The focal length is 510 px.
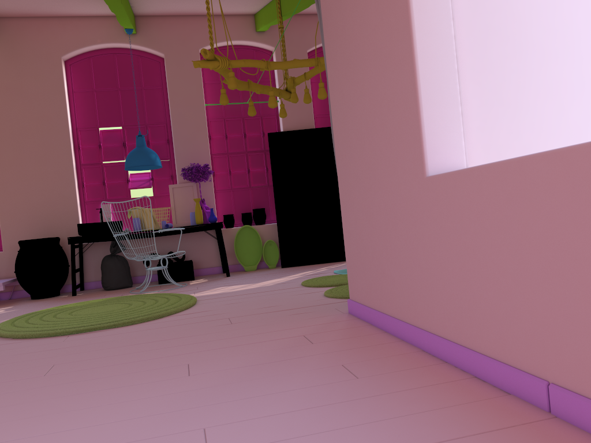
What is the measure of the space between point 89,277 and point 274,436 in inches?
261

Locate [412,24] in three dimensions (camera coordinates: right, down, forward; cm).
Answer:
(58, -102, 256)

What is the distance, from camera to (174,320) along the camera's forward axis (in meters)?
4.42

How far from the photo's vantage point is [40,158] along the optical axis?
300 inches

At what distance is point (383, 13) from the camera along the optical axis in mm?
2851

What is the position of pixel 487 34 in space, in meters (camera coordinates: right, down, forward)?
(1.03, -1.03, 2.74)

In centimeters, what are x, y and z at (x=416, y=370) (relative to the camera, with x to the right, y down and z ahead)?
(58, 68, 246)

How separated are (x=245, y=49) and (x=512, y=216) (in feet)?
24.2

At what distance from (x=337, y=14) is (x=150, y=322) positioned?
9.55 feet

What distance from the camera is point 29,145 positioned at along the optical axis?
7.58m

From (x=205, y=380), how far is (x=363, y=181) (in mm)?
1628

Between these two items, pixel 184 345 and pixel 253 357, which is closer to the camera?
pixel 253 357

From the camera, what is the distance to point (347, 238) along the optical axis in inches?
152

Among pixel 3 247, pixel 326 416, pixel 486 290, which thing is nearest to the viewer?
pixel 326 416

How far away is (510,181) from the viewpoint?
76.0 inches

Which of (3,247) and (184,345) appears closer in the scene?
(184,345)

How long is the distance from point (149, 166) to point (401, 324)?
556 cm

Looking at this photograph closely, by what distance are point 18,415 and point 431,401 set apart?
1.88 meters

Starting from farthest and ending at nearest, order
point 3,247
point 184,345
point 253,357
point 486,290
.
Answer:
point 3,247
point 184,345
point 253,357
point 486,290

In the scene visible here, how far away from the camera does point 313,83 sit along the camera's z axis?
879cm

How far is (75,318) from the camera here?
4.71 meters

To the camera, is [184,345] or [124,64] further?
[124,64]

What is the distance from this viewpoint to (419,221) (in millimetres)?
2684
